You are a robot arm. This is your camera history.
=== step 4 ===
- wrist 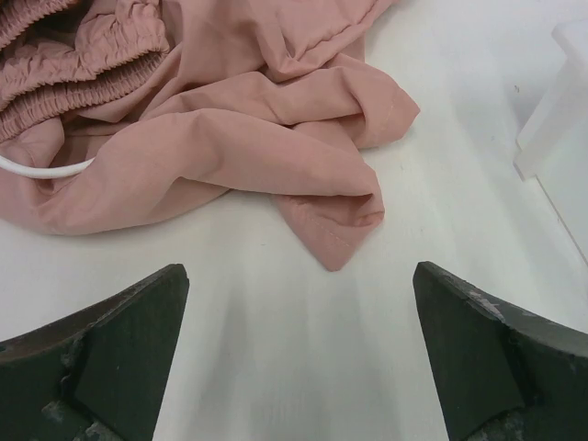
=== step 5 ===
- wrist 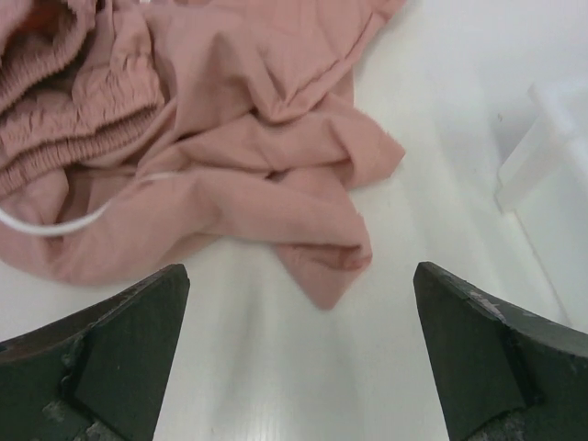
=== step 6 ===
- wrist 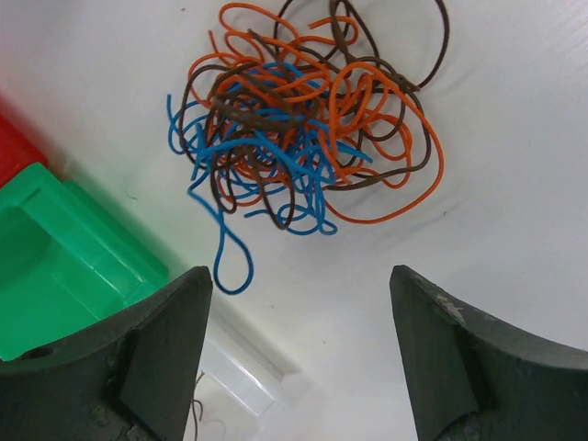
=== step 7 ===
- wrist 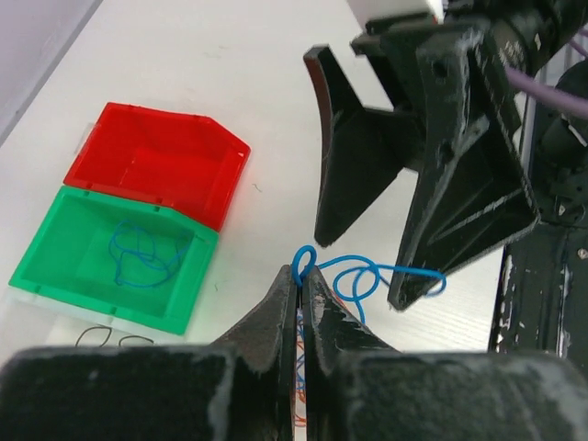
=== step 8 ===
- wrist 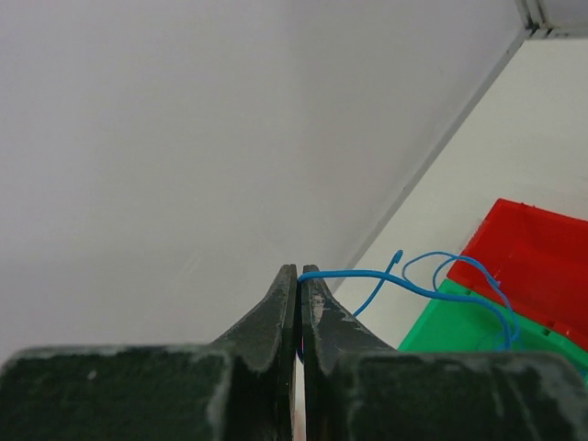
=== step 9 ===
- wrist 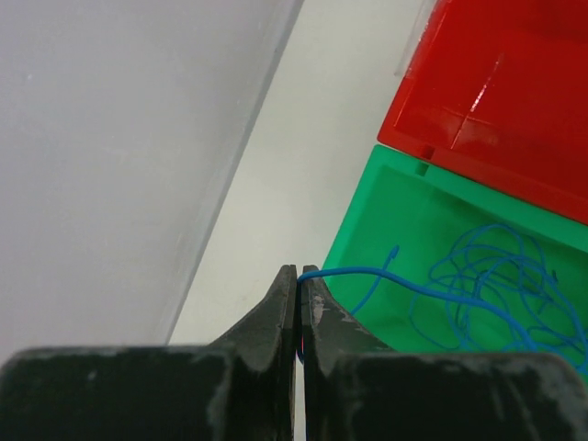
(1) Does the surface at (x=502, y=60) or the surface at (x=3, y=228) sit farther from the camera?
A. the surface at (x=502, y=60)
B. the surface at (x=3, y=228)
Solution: B. the surface at (x=3, y=228)
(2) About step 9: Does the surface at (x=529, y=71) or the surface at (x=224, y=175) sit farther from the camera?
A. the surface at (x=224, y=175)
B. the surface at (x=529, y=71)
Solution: A. the surface at (x=224, y=175)
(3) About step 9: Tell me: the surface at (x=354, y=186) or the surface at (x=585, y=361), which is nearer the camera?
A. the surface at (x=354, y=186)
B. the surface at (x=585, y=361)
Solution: B. the surface at (x=585, y=361)
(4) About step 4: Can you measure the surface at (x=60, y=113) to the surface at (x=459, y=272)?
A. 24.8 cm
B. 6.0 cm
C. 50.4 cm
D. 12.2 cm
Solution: A. 24.8 cm
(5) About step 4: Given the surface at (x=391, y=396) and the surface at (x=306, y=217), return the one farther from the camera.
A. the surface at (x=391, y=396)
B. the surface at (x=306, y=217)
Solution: B. the surface at (x=306, y=217)
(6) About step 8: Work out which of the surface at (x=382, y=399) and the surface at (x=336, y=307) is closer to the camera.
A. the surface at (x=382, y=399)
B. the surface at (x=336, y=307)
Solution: A. the surface at (x=382, y=399)
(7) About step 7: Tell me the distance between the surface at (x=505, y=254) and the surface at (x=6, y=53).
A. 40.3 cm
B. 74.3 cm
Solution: B. 74.3 cm
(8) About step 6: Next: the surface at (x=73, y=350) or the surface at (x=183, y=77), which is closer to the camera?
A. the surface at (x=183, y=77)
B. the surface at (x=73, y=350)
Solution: B. the surface at (x=73, y=350)
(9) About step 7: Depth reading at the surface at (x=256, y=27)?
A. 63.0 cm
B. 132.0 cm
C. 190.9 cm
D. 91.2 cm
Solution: A. 63.0 cm
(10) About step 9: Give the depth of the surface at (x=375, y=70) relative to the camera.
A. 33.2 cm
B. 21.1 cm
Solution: A. 33.2 cm
